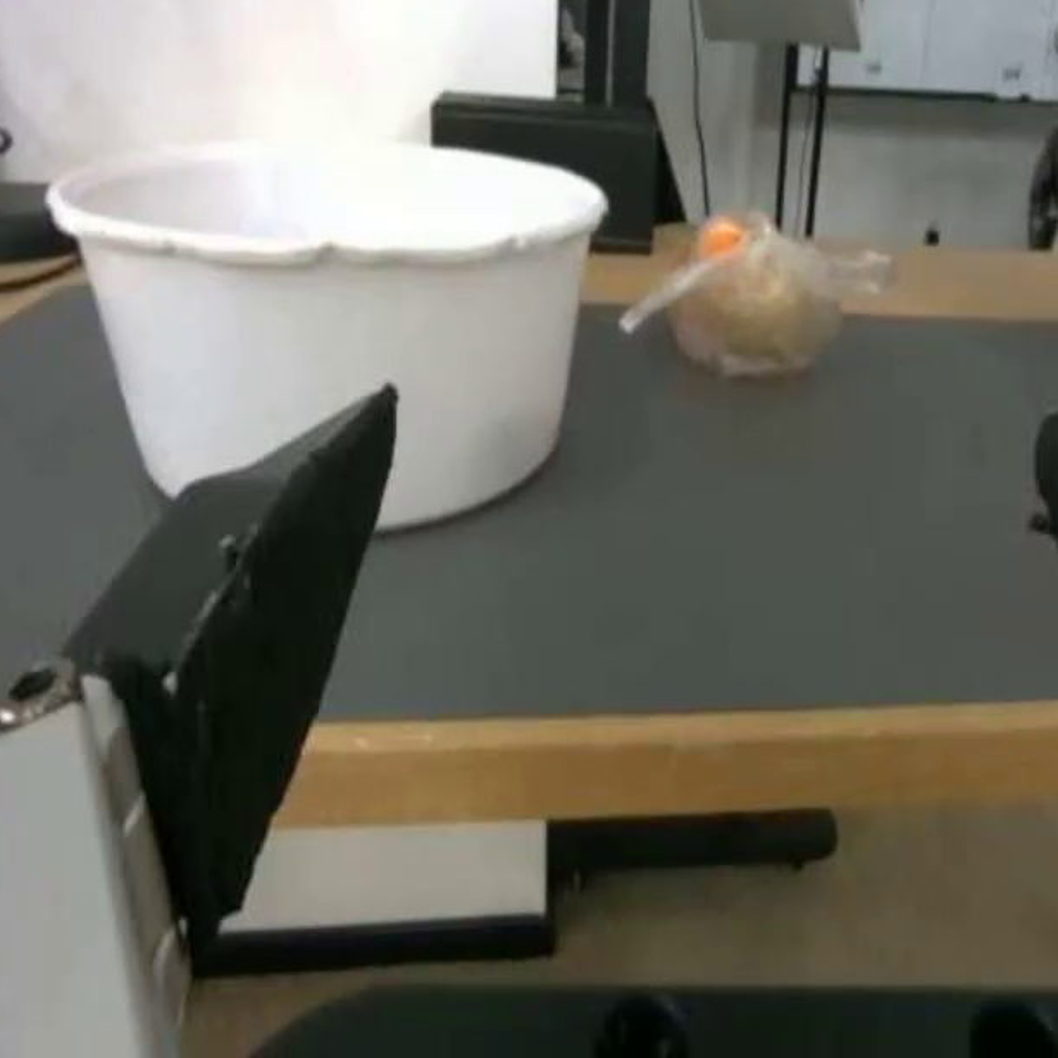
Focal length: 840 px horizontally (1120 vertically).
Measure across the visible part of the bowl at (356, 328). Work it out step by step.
Real span ≈ 18.2 cm
Opposite edges: (92, 285), (570, 364)
Apparent span = √((570 - 92)² + (364 - 285)²) = 484 px
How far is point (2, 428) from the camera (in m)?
0.382
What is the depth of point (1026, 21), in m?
2.958
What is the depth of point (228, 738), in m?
0.084
